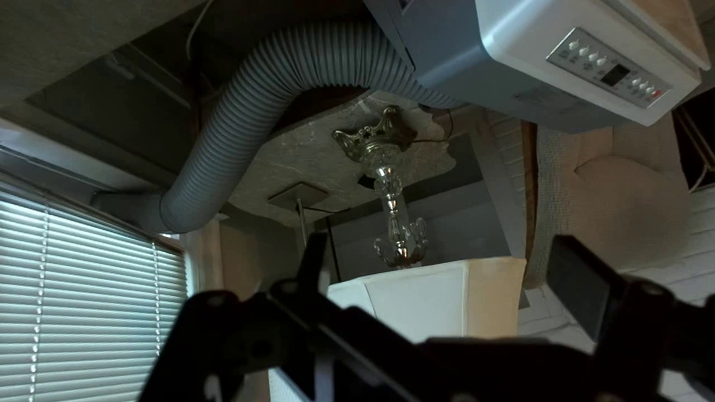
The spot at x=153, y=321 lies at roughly 1118 mm from the camera.
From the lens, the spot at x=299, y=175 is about 1171 mm away.
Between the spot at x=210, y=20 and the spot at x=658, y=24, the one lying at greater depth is the spot at x=210, y=20.
